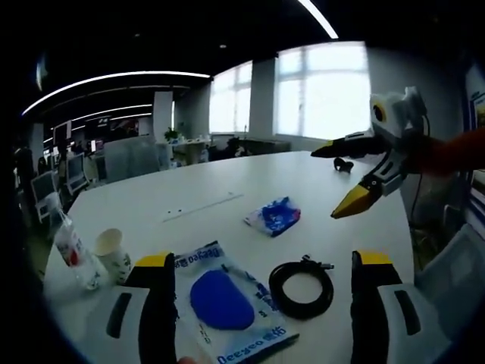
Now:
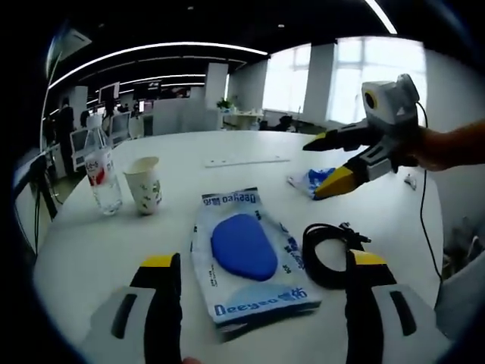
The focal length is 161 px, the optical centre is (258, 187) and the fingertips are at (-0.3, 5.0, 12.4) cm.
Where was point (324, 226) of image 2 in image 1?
[287, 264]
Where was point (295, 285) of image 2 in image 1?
[273, 325]
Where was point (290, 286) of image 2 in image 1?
[270, 327]
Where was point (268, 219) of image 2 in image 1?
[235, 270]
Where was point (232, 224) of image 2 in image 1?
[204, 282]
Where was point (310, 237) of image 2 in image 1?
[276, 278]
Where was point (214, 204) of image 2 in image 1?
[182, 266]
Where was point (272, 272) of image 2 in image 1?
[251, 319]
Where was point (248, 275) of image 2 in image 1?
[232, 327]
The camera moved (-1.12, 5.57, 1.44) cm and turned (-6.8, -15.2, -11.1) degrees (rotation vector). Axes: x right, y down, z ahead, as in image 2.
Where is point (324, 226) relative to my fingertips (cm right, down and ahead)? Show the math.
Match in image 1: (287, 264)
Lens distortion: too large to triangulate
Estimated depth ≈ 23.1 cm
Right of the camera ≈ 10.3 cm
Down from the camera ≈ 6.1 cm
Offset = (right, down, depth) − fingertips = (10.3, 6.1, 23.1) − (-0.3, 5.0, 12.4) = (10.6, 1.1, 10.7) cm
Between the fingers? no
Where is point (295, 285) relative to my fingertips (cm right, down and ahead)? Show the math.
Match in image 1: (273, 325)
Lens distortion: too large to triangulate
Estimated depth ≈ 14.3 cm
Right of the camera ≈ 3.8 cm
Down from the camera ≈ 10.3 cm
Offset = (right, down, depth) − fingertips = (3.8, 10.3, 14.3) − (-0.3, 5.0, 12.4) = (4.1, 5.3, 1.9) cm
Between the fingers? no
